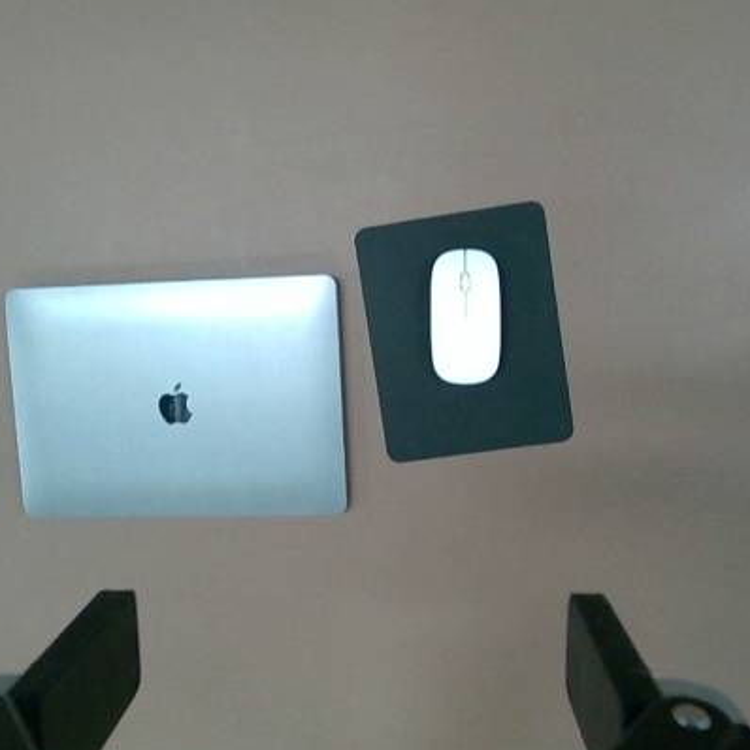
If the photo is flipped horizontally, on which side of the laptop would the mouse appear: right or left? left
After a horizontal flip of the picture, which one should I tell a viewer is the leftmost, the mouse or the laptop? the mouse
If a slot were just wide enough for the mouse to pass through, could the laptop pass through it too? no
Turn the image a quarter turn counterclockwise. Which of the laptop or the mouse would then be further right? the laptop
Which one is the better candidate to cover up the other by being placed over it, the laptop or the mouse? the laptop
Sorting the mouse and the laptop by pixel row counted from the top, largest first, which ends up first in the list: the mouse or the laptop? the laptop
